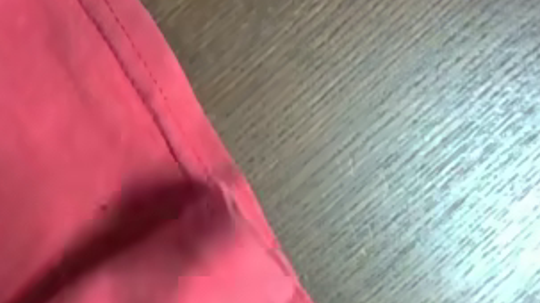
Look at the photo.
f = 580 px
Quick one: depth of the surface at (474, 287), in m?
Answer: 0.204 metres.
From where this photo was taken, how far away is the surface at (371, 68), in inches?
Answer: 7.5 inches.
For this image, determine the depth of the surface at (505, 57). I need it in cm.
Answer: 20.2 centimetres.
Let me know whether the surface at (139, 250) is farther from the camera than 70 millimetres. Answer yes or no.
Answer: Yes.
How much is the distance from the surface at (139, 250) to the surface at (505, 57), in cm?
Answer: 13.1 centimetres.
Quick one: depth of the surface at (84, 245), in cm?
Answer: 16.5 centimetres.
